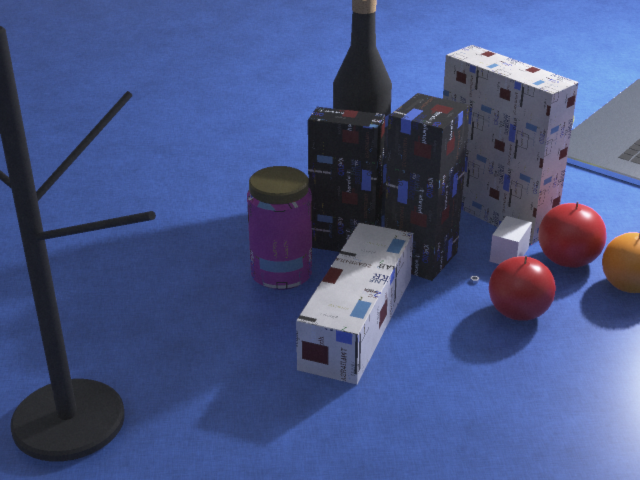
sensor-to-jar near (280, 227) distance - 44.5 inches
depth reading for the spot at (462, 345) - 43.1 inches
the spot at (619, 224) camera depth - 51.6 inches
the box near (354, 303) z distance from camera - 41.2 inches
straight-line distance the jar near (280, 227) to the box near (354, 303) - 5.7 inches
